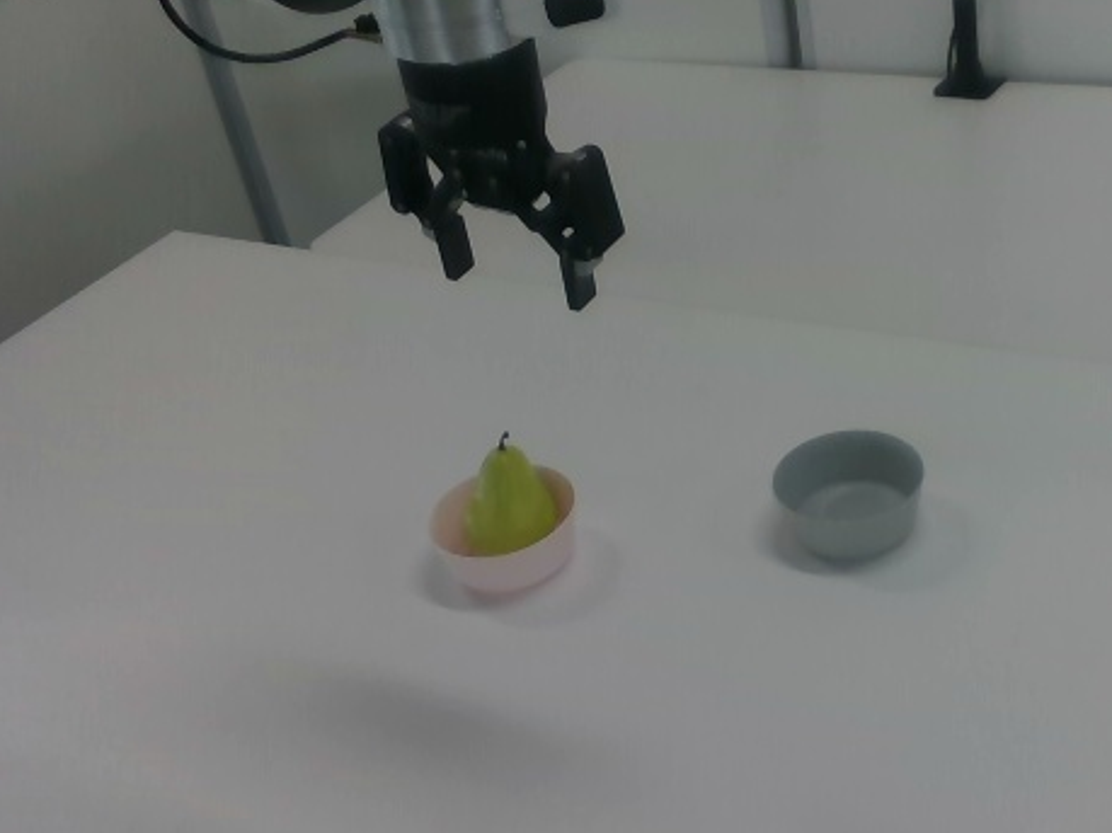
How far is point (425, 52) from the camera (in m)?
0.764
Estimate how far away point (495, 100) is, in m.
0.792
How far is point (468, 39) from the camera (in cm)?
76.1
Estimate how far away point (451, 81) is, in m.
0.780
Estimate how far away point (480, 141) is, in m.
0.802
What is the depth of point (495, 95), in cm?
79.0
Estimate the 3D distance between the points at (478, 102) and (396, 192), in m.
0.127
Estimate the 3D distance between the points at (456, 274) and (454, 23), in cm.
20.3
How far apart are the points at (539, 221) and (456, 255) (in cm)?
9.8
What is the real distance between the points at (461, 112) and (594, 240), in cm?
10.2
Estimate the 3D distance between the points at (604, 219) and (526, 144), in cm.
6.3
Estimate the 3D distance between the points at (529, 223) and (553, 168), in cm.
3.8
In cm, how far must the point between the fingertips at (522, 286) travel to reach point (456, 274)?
4.5
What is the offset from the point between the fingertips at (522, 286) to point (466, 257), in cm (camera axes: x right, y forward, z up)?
-3.8, 1.6, 1.9
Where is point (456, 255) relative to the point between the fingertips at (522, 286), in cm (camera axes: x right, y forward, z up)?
-4.2, 0.7, 2.0
